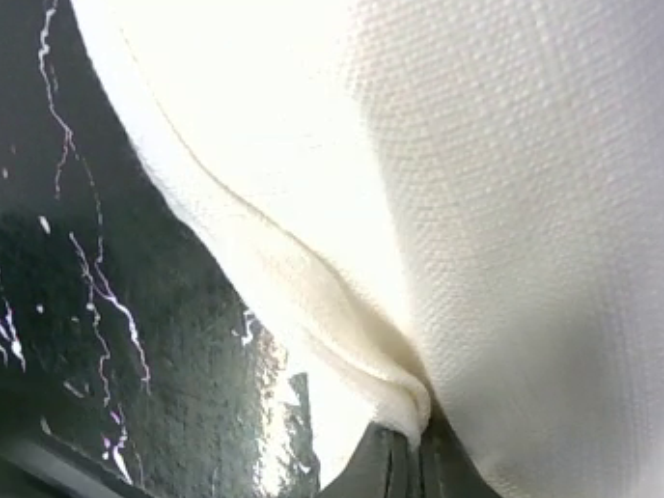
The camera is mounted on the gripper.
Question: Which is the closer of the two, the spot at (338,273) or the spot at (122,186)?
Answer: the spot at (338,273)

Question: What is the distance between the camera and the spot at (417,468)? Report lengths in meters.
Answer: 0.125 metres

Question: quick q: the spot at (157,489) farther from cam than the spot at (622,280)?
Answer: yes

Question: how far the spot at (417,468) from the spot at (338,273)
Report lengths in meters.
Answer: 0.037 metres

